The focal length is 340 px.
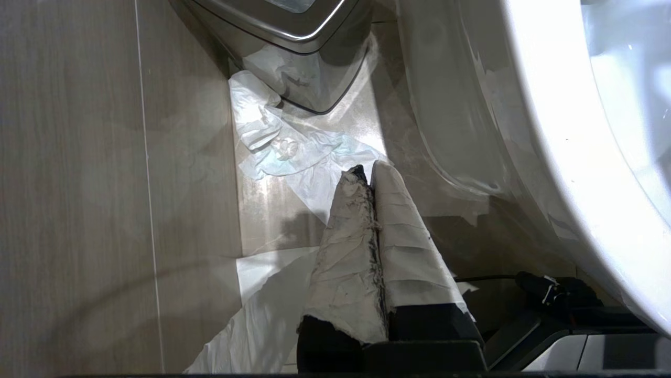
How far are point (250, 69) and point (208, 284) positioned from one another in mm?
370

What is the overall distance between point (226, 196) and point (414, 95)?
0.414 m

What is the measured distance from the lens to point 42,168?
24.3 cm

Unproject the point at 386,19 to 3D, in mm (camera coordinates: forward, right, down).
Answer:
(689, 101, -350)

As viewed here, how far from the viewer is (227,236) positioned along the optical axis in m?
0.593

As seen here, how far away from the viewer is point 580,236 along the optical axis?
219 mm

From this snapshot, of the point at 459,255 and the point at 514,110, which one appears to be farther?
the point at 459,255

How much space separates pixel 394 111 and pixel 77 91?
20.88 inches

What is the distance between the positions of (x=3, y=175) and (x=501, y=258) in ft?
2.289

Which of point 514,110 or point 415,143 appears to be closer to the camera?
point 514,110

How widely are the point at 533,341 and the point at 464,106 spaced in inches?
16.75

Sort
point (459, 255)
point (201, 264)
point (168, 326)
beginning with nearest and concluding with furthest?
point (168, 326)
point (201, 264)
point (459, 255)

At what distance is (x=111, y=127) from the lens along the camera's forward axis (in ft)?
1.054

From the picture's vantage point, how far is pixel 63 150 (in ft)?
0.861

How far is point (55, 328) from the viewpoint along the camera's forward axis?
0.243 meters

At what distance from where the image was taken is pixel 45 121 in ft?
0.815

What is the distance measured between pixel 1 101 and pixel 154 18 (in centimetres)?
25.4

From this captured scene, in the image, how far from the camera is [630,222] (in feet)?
0.699

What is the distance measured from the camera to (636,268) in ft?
0.701

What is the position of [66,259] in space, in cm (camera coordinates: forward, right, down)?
(25.7, -20.6, 5.1)

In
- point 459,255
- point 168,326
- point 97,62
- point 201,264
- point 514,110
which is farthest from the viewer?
point 459,255

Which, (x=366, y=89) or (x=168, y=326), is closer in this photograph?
(x=168, y=326)

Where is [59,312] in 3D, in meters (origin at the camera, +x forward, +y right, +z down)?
(0.248, -0.205, 0.088)
